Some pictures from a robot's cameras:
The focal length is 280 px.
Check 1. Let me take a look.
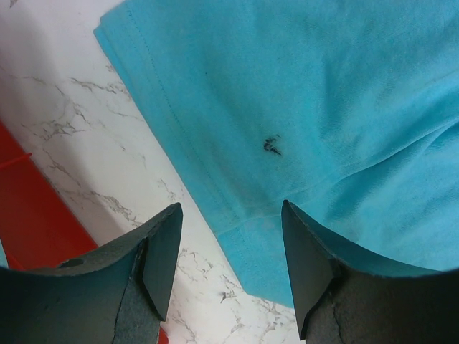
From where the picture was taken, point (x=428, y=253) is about 18.1 cm away.
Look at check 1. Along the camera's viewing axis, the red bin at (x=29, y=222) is 18.3 cm out.
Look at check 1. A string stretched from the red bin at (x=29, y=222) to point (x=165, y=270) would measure 12.8 cm.
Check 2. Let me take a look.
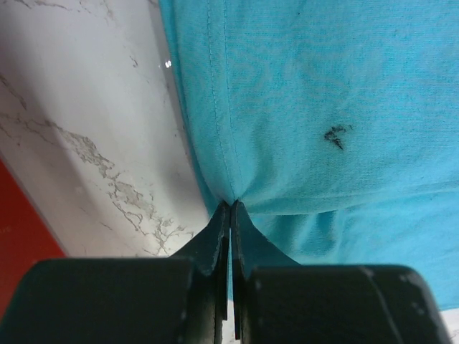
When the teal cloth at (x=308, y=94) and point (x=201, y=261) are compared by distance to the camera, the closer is point (x=201, y=261).
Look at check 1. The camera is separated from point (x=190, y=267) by 22.6 cm.
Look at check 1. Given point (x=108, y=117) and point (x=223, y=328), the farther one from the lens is point (x=223, y=328).
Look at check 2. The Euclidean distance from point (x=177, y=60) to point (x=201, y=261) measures 8.3 cm.
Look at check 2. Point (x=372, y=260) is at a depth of 18.3 cm.
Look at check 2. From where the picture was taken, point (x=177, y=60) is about 11.6 cm away.
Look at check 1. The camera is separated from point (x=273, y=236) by 19.7 cm.
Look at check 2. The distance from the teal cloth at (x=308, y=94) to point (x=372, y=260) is 12.2 cm.
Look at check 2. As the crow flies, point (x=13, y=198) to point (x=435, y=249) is 24.6 cm.
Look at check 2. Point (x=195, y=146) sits 13.4 cm from the camera.
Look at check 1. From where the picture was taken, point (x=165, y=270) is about 11.2 cm away.
